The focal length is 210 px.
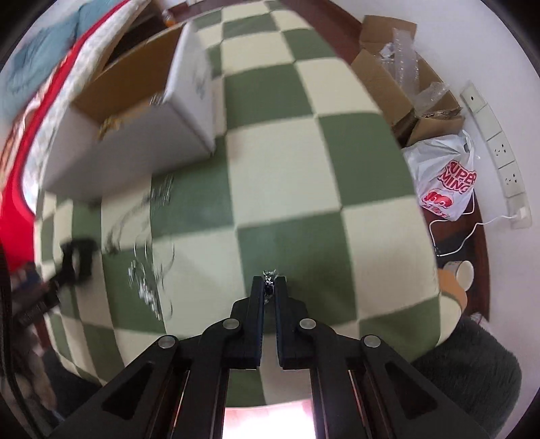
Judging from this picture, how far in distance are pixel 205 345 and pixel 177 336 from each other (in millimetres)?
110

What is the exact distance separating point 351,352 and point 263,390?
11.4cm

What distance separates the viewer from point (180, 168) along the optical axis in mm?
162

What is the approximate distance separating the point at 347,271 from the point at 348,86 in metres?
0.17

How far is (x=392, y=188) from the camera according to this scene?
0.448ft

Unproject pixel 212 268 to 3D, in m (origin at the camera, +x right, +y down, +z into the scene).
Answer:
(-0.041, 0.028, 0.147)

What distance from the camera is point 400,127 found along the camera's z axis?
1.536 ft

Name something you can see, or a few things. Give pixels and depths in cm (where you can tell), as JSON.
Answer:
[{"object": "cup", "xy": [464, 274]}, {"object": "wall power strip", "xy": [496, 152]}, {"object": "silver necklace", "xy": [269, 274]}, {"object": "white plastic bag", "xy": [446, 182]}, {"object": "wristband", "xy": [79, 257]}, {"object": "table stand cardboard boxes", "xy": [405, 84], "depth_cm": 47.2}]

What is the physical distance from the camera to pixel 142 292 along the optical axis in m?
0.15

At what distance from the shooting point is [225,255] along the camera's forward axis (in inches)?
5.78

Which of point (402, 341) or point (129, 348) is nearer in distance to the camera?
point (402, 341)

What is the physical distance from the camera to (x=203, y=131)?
13.4cm

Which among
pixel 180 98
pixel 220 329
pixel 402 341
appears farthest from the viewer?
pixel 402 341

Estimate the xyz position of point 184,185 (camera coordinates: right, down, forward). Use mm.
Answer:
(-69, -36, 159)

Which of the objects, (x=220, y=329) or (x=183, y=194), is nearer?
(x=220, y=329)

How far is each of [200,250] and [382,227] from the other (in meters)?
0.14

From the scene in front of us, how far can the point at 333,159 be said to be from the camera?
0.14 m

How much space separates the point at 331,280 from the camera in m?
0.14
